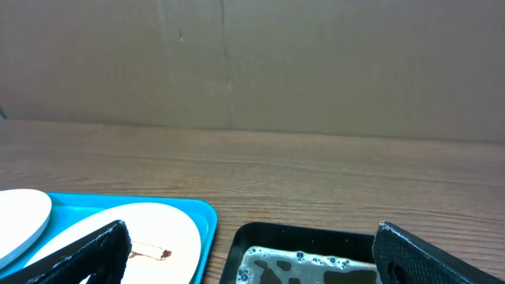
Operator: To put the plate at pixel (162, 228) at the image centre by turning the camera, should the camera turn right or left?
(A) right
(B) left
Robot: B
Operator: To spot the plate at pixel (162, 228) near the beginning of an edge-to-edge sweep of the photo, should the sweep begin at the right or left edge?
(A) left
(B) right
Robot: A
